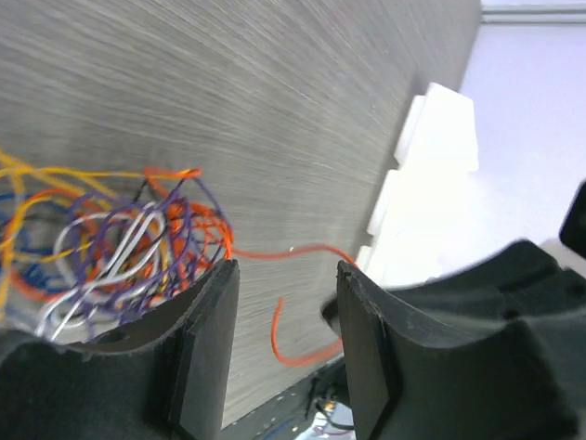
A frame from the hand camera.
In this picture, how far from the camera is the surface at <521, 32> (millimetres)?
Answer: Roughly 767 millimetres
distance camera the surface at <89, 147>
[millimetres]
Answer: Roughly 179 millimetres
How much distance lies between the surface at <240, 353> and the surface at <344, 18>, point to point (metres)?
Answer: Roughly 0.327 metres
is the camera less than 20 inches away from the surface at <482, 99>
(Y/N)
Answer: N
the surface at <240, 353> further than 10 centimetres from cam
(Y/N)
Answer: Y
